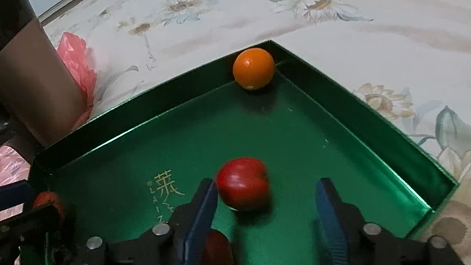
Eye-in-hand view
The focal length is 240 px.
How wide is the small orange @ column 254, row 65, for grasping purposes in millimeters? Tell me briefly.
About 40 mm across.
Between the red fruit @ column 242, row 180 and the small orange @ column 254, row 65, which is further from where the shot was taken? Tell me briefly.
The small orange is deeper.
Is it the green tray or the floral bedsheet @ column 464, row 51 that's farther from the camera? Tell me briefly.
It's the floral bedsheet.
